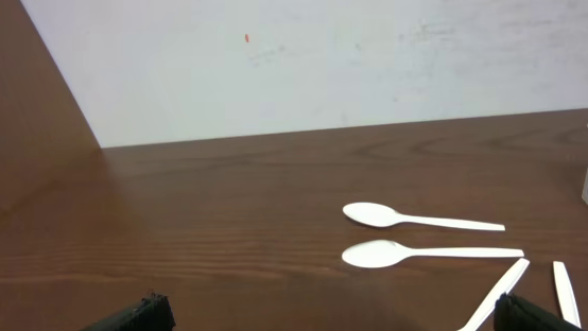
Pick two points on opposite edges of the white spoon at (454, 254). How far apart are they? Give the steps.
Real size: about 17.0 cm
Edge pixels: (342, 254), (523, 254)
Size in the image = 523 - 342 = 181 px
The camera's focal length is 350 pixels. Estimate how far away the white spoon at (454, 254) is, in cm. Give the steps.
Depth = focal length * real size / size in the image = 350 * 17.0 / 181 = 32.9 cm
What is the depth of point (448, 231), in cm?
35.7
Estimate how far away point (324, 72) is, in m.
0.551
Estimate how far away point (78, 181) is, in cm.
56.8
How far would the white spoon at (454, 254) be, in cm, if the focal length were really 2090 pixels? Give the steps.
Depth = focal length * real size / size in the image = 2090 * 17.0 / 181 = 196.3 cm
